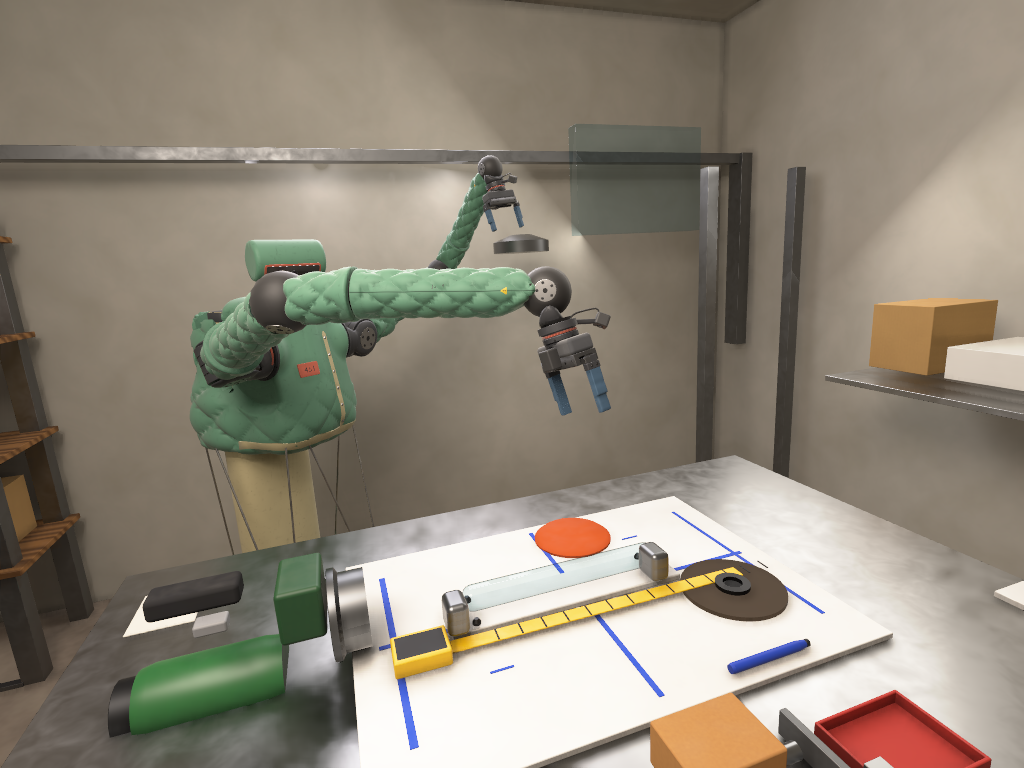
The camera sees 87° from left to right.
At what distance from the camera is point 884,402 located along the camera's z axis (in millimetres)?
2395

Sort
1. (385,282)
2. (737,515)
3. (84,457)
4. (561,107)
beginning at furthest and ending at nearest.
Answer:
(561,107) > (84,457) > (737,515) > (385,282)

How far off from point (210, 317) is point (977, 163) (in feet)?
8.81

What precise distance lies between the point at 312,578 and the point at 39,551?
1.90m

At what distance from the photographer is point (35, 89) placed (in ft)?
6.91

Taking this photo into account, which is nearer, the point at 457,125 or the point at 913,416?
the point at 913,416

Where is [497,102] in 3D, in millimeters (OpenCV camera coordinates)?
(-72, -1407, 2685)

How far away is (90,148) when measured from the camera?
2013mm

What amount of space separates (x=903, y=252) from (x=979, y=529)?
1140 mm

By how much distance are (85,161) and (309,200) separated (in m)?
0.82

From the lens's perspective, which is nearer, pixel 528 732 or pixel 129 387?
pixel 528 732

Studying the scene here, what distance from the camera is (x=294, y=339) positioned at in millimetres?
1568

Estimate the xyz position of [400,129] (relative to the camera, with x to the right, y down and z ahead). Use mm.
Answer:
(-532, -1214, 2562)

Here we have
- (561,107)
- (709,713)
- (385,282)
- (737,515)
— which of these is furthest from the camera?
(561,107)

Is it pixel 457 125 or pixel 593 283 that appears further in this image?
pixel 593 283

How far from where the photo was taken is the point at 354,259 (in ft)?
8.54

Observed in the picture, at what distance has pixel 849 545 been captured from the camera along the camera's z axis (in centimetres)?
117.8

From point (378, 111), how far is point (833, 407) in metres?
2.61

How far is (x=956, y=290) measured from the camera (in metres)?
2.07

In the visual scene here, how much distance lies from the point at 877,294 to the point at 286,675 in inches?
103.23

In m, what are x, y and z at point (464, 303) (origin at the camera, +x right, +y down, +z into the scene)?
(-0.081, -0.137, 0.914)

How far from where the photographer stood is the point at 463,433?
294.9 centimetres

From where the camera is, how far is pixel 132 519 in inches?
98.25
